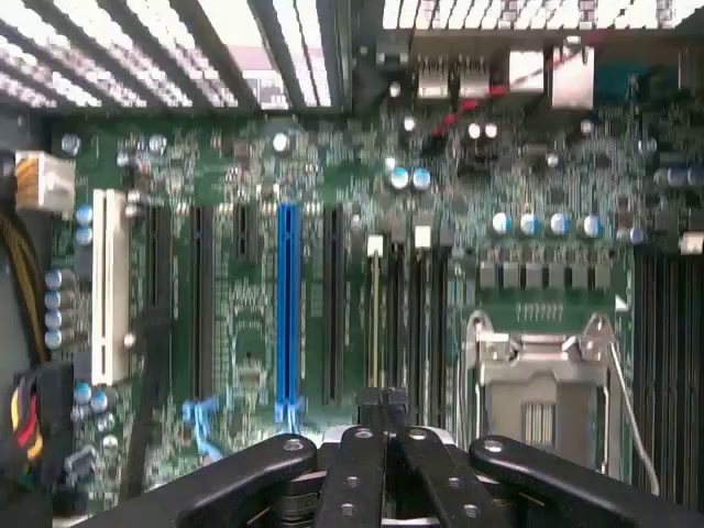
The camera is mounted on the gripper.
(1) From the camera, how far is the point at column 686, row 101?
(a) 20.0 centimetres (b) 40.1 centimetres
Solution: (a)
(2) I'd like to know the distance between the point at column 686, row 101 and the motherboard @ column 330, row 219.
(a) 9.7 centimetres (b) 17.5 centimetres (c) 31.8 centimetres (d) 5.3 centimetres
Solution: (b)
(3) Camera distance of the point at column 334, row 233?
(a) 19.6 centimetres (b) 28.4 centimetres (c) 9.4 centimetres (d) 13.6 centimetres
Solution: (a)
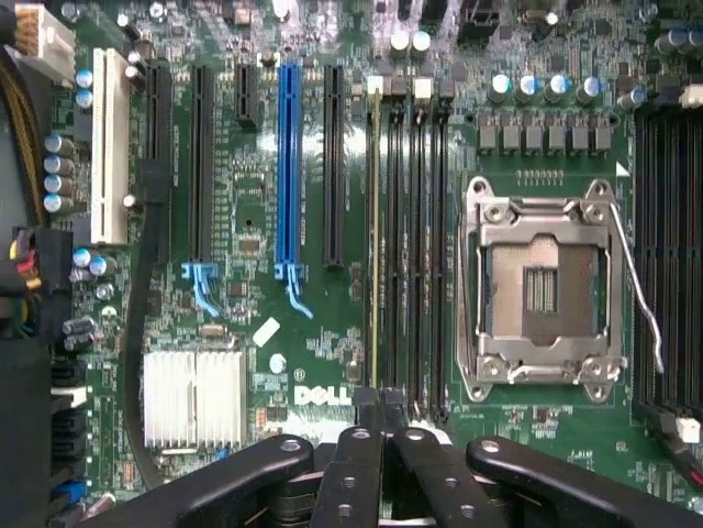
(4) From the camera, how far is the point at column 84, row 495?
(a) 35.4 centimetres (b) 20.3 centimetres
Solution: (b)
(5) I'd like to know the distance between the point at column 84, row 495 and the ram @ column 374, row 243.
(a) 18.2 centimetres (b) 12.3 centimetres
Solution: (a)
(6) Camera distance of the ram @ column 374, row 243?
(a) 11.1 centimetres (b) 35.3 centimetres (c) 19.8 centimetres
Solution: (c)
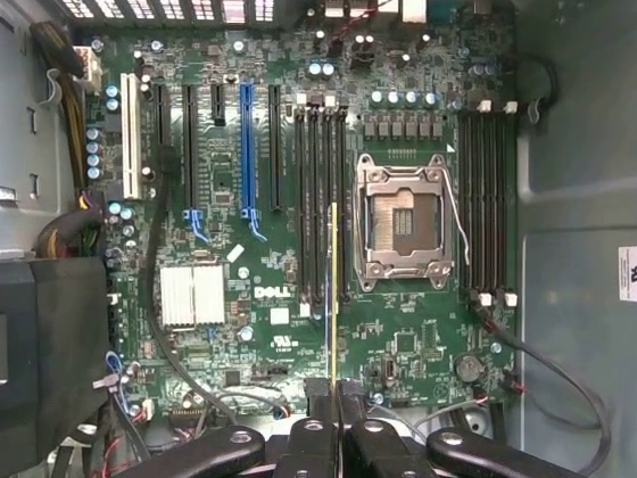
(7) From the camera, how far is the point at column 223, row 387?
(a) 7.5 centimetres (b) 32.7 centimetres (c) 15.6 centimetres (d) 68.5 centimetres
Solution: (b)
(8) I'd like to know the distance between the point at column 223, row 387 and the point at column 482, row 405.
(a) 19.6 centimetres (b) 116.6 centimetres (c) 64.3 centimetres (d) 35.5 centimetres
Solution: (a)
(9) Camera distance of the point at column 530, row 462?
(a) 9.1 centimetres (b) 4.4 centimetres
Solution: (a)
